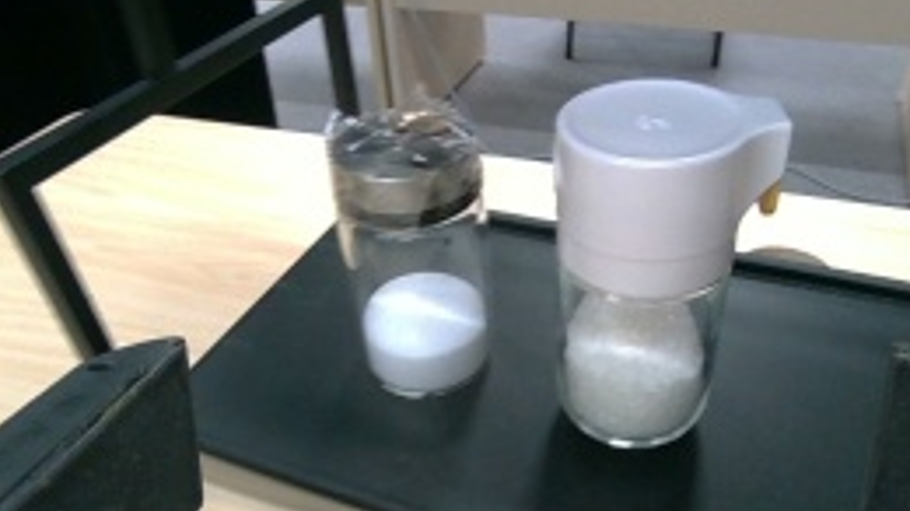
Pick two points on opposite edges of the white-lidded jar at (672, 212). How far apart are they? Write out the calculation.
Real size ≈ 12.9 cm
Opposite edges: (672, 82), (672, 439)
Size in the image = 439 - 82 = 357 px
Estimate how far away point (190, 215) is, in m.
0.48
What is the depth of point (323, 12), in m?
0.38
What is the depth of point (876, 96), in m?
1.97
